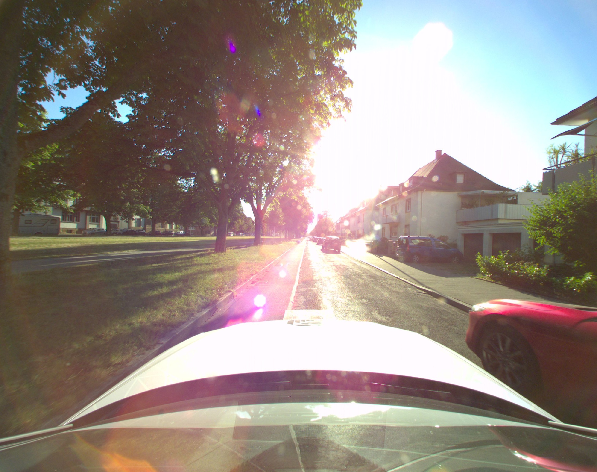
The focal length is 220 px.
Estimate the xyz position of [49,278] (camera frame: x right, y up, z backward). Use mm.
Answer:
(-6106, -1054, -5384)

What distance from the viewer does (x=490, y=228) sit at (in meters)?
14.6

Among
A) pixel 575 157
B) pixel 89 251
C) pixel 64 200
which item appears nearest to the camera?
pixel 575 157

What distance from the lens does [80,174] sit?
7647 millimetres

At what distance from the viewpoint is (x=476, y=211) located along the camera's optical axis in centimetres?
2121

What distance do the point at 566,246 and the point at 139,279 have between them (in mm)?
12091

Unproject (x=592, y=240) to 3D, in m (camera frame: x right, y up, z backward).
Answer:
(7.79, -0.15, -6.00)

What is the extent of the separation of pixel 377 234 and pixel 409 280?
118 feet

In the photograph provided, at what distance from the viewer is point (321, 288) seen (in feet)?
22.6

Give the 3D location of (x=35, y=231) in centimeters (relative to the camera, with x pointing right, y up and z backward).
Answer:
(-3251, 37, -2717)

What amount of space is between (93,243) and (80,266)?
18064 mm

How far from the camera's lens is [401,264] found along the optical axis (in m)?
14.3

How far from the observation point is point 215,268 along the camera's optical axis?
870 centimetres

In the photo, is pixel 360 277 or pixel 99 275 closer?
pixel 99 275

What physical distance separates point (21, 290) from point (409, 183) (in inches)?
1222

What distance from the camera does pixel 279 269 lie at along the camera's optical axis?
35.7 feet

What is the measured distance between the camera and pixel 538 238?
7.49 m

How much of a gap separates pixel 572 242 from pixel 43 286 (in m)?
13.3

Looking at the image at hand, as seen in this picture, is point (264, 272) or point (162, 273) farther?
point (264, 272)

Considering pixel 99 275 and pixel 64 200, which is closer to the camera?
pixel 99 275

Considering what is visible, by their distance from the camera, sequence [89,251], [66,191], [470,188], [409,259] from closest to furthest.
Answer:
[89,251], [409,259], [470,188], [66,191]

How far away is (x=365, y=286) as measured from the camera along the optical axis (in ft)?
23.6

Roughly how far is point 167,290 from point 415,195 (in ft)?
84.1
